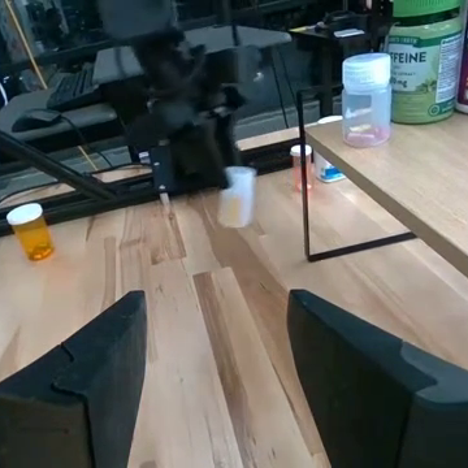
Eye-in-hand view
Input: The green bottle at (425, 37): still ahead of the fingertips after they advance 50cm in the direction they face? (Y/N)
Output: N
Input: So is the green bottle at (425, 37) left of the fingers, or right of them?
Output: right
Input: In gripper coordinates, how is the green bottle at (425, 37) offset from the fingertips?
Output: 15.8cm right / 8.4cm up / 22.8cm forward
